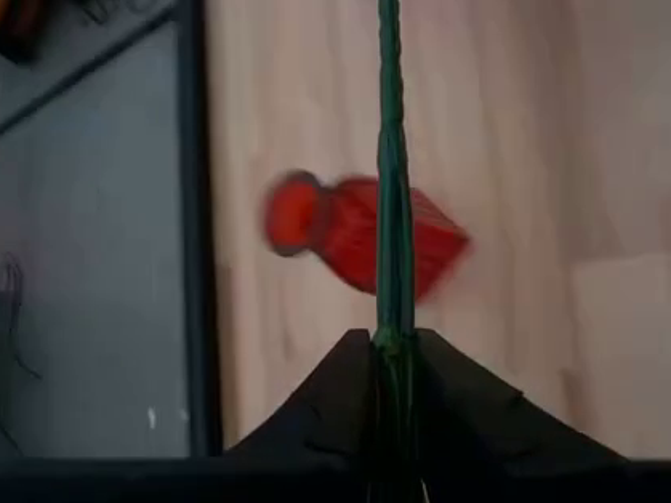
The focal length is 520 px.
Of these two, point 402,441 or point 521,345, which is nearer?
point 402,441

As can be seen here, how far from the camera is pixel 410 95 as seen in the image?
0.320 metres

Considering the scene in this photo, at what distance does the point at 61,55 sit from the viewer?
240.8 cm

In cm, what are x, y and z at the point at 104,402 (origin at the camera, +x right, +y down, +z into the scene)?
(-83.2, 54.8, 188.5)

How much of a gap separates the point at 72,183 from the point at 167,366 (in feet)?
3.228

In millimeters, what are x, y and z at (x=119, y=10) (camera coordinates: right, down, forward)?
(-884, -987, 2164)

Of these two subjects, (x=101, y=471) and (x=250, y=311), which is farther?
(x=250, y=311)

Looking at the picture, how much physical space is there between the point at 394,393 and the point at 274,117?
1.070 feet

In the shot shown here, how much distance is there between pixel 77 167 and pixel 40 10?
89.5 centimetres

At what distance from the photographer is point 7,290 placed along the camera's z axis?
2.421m

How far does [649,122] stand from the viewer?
0.238m

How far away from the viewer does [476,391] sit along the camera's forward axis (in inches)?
2.92

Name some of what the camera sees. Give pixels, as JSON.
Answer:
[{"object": "green-stemmed blue sprig", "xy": [389, 194]}]

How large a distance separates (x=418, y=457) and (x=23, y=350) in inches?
103.23

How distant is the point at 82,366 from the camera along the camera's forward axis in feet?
6.549

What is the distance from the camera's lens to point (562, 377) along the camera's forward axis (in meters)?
0.248

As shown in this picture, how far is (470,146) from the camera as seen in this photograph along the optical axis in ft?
0.957

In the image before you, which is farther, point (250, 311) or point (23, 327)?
point (23, 327)
